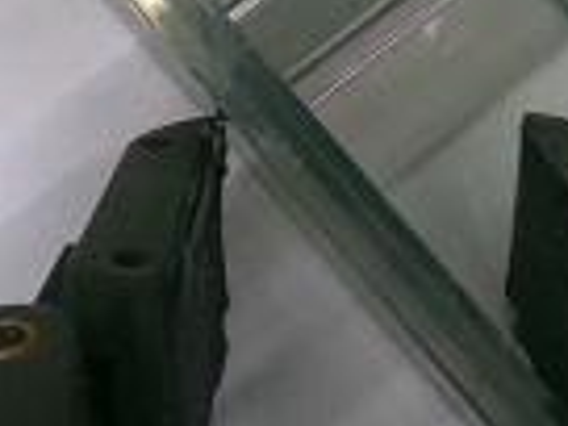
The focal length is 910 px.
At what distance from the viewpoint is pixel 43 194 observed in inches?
4.37

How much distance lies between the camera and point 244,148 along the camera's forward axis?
0.112 m

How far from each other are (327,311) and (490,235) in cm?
2.2

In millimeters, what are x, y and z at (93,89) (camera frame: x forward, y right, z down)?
(114, -24, -15)

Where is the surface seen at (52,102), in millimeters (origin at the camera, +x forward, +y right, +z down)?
(113, -29, -14)

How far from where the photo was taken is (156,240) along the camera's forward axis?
73mm

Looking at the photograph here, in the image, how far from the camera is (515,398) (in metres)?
0.067

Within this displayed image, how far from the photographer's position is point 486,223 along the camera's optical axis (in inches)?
4.38

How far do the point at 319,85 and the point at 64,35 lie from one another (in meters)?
0.033

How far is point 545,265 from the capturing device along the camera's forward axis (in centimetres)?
8.7

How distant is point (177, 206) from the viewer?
0.254 feet

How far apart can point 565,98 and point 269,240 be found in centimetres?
4.2

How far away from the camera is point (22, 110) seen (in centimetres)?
11.3

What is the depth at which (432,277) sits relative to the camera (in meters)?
0.068

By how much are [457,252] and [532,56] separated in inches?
1.10

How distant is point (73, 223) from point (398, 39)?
4.7 centimetres

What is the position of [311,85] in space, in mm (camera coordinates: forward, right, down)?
(113, 4, -16)
